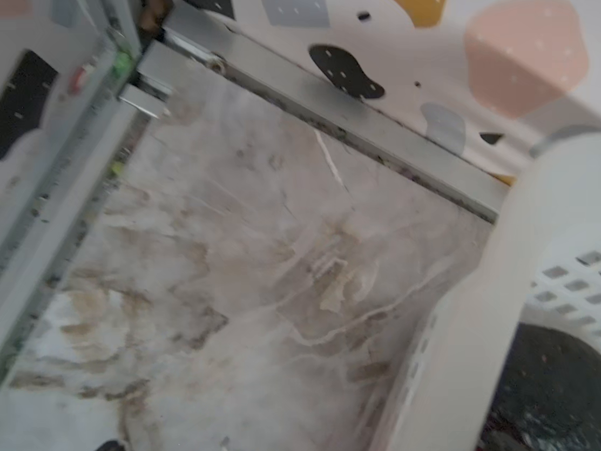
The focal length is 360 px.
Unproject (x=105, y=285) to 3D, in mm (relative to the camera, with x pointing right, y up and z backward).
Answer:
(-93, -27, -173)

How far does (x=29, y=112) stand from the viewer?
0.205 metres

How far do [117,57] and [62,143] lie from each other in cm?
5.5

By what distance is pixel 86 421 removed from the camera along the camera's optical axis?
0.155m

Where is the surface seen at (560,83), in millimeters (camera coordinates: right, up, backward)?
(123, 62, -176)

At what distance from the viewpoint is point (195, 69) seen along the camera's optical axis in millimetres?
207

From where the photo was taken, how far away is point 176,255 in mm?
181

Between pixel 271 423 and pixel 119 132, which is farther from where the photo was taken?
pixel 119 132

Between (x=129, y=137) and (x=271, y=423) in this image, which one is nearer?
(x=271, y=423)

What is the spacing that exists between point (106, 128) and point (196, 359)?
0.127m

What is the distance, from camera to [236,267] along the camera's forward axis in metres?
0.185

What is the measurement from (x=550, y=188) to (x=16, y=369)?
0.701 feet

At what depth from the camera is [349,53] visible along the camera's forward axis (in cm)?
20.9

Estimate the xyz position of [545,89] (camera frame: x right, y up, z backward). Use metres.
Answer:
(0.120, 0.062, -0.182)

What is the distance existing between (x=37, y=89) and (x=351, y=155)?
175mm

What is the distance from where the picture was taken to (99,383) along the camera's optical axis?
16.0cm

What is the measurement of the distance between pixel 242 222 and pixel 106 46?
12.6cm

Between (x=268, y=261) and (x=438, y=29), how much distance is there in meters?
0.132

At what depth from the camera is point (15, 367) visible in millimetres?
156

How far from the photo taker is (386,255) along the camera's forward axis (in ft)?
0.654

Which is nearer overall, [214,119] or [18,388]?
[18,388]
